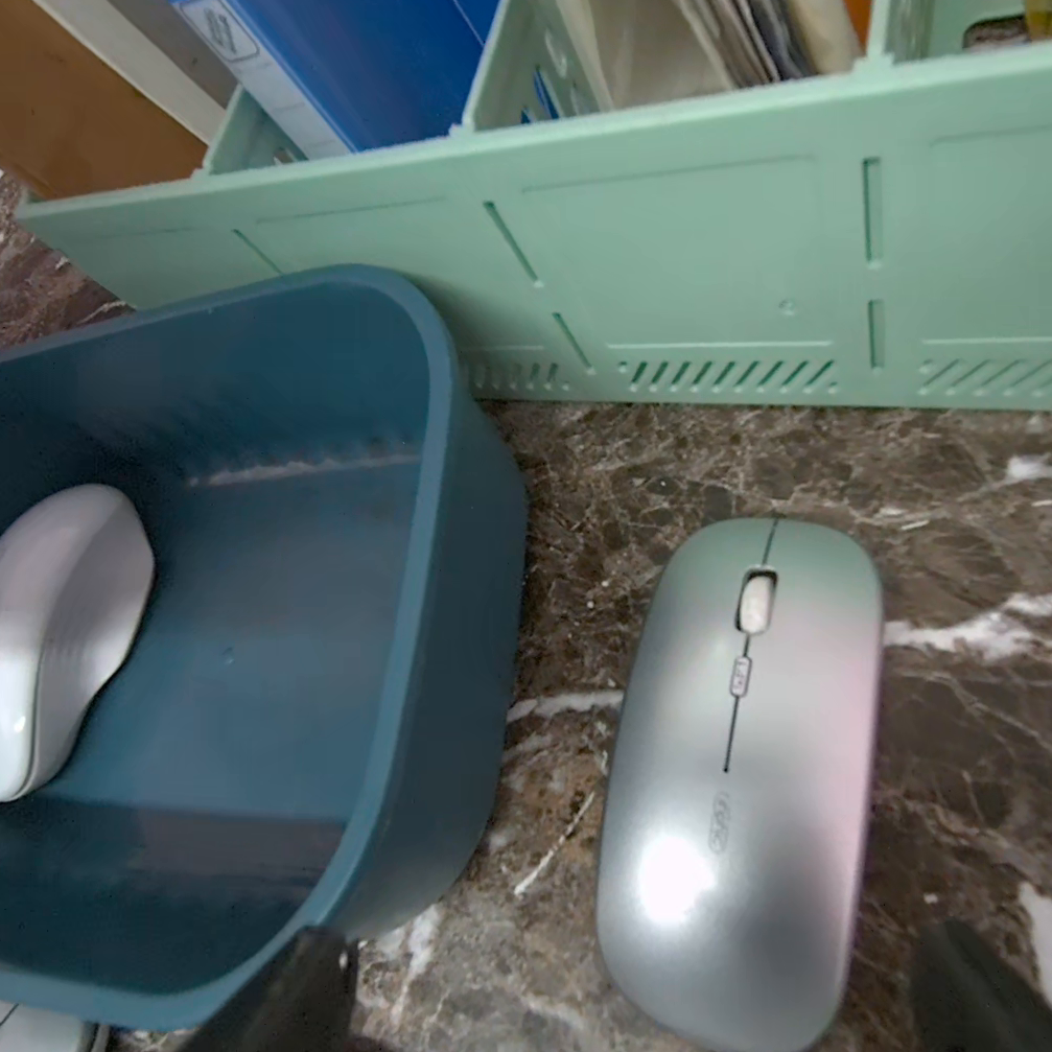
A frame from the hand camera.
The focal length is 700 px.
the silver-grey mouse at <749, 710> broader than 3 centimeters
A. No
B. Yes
B. Yes
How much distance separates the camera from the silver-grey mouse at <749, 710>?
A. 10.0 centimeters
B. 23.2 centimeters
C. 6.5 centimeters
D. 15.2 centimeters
D. 15.2 centimeters
